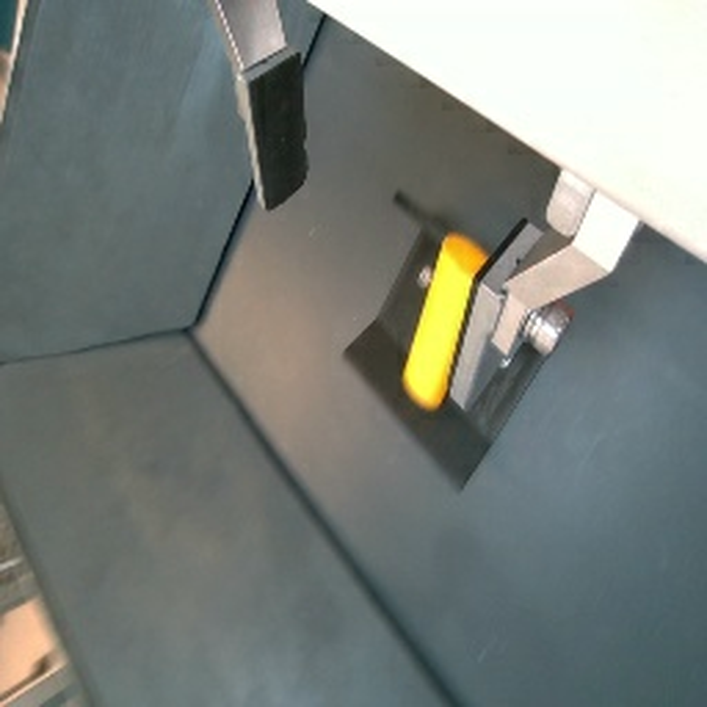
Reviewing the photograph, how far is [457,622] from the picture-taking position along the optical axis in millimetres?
345

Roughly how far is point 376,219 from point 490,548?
0.219 metres

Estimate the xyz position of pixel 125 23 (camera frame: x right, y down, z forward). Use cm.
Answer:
(-18.8, -21.1, 36.4)

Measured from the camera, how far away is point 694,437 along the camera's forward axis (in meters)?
0.269

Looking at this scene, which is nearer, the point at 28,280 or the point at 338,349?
the point at 338,349

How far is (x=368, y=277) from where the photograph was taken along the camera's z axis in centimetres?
37.4

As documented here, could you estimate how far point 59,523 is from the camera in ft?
1.269

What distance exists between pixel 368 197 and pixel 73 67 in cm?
27.0

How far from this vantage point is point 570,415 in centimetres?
30.2

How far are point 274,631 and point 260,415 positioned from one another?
151 mm

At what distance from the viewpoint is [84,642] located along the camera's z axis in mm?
350

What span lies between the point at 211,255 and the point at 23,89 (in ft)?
0.609

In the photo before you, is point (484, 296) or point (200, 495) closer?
point (484, 296)

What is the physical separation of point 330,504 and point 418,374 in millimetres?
142

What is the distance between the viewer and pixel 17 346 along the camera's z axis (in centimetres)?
45.2

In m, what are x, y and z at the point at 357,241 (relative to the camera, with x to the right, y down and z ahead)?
(0.011, -0.073, 0.378)

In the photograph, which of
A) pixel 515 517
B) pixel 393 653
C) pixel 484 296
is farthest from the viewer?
pixel 393 653

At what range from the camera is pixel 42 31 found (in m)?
0.358

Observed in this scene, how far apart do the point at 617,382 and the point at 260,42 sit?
274 millimetres

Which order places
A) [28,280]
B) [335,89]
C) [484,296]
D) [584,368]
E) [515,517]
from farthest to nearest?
[28,280]
[335,89]
[515,517]
[584,368]
[484,296]

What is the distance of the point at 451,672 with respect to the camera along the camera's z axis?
34.8 centimetres

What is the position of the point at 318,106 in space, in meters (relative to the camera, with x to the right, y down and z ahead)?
(-0.024, -0.169, 0.392)
